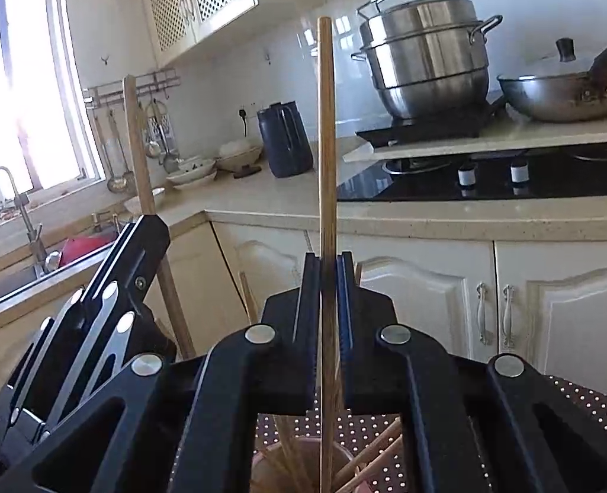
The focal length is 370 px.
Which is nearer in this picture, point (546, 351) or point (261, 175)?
point (546, 351)

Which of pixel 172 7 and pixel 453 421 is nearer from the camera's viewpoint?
pixel 453 421

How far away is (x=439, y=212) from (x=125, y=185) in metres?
1.267

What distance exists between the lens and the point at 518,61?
30.48 inches

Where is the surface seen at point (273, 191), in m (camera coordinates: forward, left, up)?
(1.037, 0.087, 0.157)

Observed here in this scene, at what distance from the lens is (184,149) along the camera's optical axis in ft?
5.117

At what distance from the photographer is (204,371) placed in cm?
7.4

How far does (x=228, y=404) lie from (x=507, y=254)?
541 millimetres

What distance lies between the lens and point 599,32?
1.879 ft

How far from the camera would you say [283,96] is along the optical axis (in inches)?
56.68

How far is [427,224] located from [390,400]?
534 mm

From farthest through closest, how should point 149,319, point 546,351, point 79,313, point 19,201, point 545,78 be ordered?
1. point 19,201
2. point 546,351
3. point 545,78
4. point 79,313
5. point 149,319

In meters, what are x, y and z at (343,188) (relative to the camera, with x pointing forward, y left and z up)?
(0.828, -0.092, 0.132)

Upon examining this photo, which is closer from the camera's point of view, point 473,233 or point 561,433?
point 561,433

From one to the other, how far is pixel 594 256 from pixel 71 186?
65.64 inches

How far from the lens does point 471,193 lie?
57.5cm

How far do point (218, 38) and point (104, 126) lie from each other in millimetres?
600

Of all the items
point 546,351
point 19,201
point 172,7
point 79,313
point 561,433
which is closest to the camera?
point 561,433

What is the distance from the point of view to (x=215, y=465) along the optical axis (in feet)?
0.168

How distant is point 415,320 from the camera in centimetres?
71.0

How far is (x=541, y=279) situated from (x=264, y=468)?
475 mm

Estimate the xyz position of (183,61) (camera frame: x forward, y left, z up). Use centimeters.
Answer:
(139.2, 54.4, 78.0)

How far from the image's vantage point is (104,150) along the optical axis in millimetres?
1318
